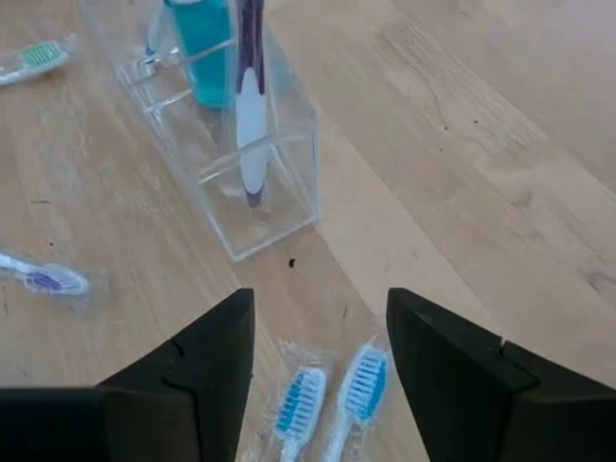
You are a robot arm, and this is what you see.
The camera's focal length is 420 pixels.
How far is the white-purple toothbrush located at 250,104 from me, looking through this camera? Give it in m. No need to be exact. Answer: The camera is 0.19 m from the white-purple toothbrush located at 250,104.
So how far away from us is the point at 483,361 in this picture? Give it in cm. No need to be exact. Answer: Somewhere near 7 cm.
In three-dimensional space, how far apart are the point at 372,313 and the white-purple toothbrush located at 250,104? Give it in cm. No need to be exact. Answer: I'd say 11 cm.
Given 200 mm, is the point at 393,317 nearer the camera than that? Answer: yes
